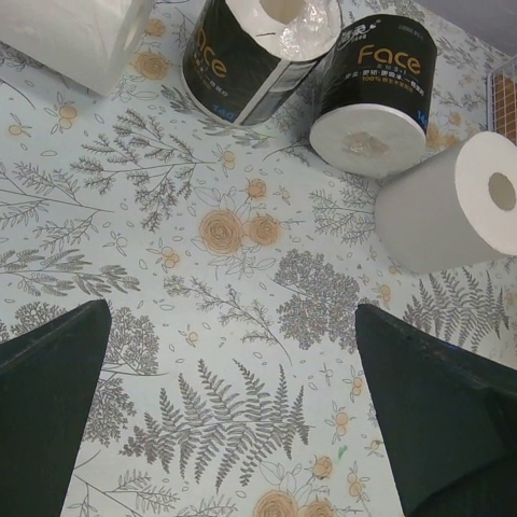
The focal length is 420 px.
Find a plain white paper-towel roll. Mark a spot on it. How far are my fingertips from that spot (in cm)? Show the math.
Where the fingertips would meet: at (231, 313), depth ≈ 14.9 cm
Plain white paper-towel roll: at (466, 207), depth ≈ 34.0 cm
Forward = object depth − fingertip depth = 34.0 − 14.9 = 19.1 cm
Right of the fingertips ≈ 19.0 cm
Down from the fingertips ≈ -6.3 cm
Straight-line distance = √(forward² + right² + down²) = √(19.1² + 19.0² + (-6.3)²) = 27.7 cm
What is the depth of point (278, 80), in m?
0.320
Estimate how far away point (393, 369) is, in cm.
11.6
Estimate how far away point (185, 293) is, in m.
0.345
